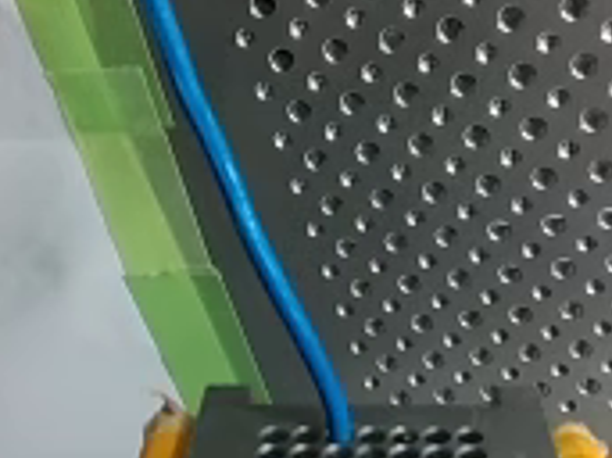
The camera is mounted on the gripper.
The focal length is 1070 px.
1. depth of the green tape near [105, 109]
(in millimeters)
About 408 millimeters
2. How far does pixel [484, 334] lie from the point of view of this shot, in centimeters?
About 42.5 centimeters
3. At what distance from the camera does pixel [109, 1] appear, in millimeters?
About 380 millimeters
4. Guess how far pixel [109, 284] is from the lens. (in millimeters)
About 461 millimeters
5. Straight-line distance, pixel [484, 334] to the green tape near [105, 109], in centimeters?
About 17.0 centimeters
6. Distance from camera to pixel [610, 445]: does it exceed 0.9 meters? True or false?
False
